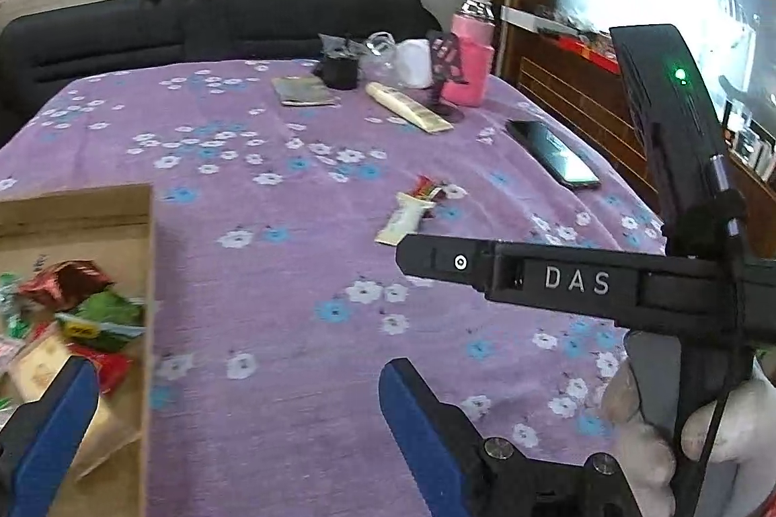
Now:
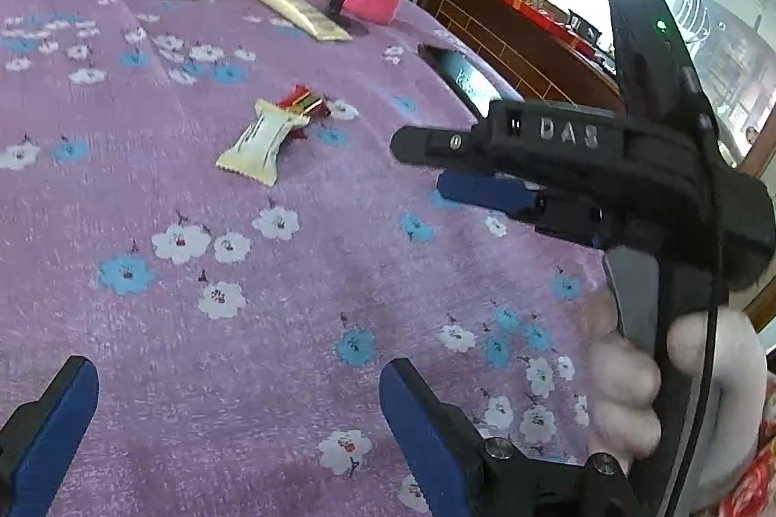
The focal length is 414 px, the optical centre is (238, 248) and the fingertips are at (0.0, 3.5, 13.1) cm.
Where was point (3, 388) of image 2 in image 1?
[265, 381]
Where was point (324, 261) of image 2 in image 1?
[455, 298]
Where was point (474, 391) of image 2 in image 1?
[558, 374]
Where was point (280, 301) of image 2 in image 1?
[430, 323]
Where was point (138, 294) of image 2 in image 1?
[343, 323]
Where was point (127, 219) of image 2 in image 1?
[326, 279]
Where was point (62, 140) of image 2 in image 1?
[268, 228]
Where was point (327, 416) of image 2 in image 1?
[464, 389]
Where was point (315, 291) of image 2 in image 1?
[450, 316]
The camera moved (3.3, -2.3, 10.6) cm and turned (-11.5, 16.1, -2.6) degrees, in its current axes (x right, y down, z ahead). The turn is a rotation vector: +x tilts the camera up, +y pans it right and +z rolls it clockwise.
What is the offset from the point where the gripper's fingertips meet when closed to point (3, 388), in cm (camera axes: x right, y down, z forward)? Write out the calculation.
In image 1: (265, 381)
Lens distortion: too large to triangulate
Depth by eye ~ 12.9 cm
Right of the camera ~ -8.7 cm
Down from the camera ~ 5.2 cm
Offset = (right, down, depth) - fingertips = (-8.7, 5.2, 12.9) - (0.0, 3.5, 13.1) = (-8.7, 1.7, -0.2) cm
Between the fingers? no
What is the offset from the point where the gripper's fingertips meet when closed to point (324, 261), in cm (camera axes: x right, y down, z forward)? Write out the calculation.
In image 1: (455, 298)
Lens distortion: too large to triangulate
Depth by eye ~ 20.0 cm
Right of the camera = (x - centre x) * depth / focal length = (324 - 238) * 20.0 / 414 = 4.2 cm
Down from the camera = (y - centre y) * depth / focal length = (261 - 248) * 20.0 / 414 = 0.6 cm
Offset = (right, down, depth) - fingertips = (4.2, 0.6, 20.0) - (0.0, 3.5, 13.1) = (4.2, -2.9, 6.9) cm
Between the fingers? no
